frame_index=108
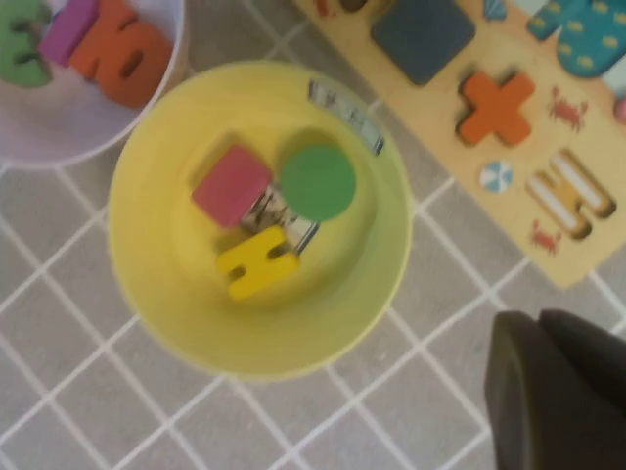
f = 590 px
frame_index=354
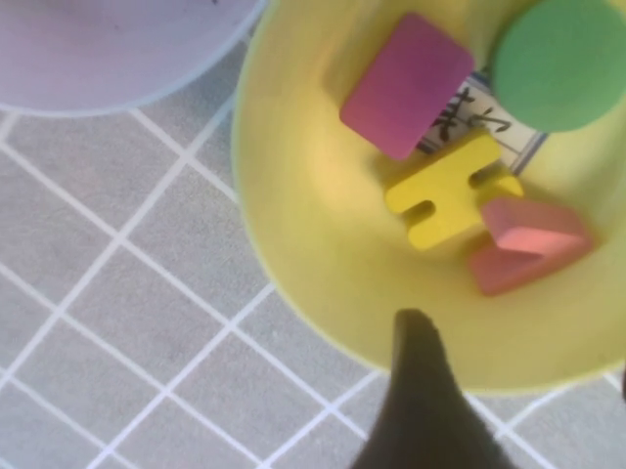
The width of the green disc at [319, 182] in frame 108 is three centimetres.
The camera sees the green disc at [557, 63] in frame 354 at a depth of fifteen centimetres.
